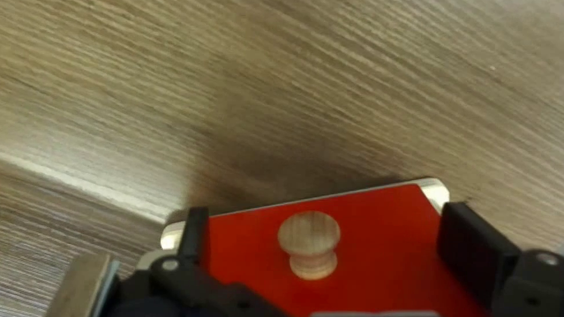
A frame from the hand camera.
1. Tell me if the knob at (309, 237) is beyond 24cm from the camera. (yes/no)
no
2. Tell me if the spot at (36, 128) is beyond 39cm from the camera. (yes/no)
no
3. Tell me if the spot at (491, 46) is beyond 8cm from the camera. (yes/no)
yes
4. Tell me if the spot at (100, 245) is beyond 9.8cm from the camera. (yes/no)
yes
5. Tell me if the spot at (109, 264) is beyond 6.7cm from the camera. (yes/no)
yes
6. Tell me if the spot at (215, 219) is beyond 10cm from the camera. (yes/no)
yes
